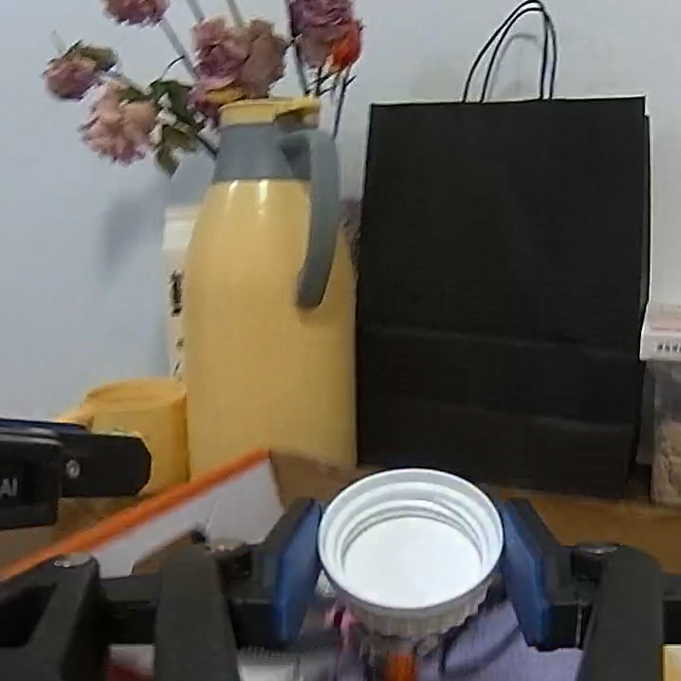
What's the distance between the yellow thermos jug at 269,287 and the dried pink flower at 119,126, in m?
0.230 meters
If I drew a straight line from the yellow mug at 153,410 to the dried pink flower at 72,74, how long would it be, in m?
0.385 meters
